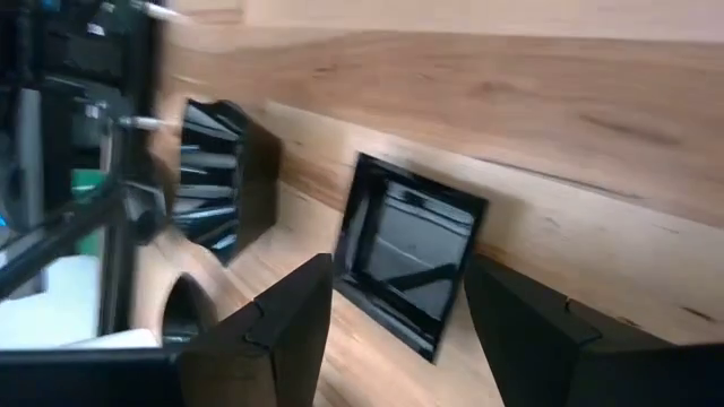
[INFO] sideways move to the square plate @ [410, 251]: right by 6 millimetres
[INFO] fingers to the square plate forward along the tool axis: 35 millimetres
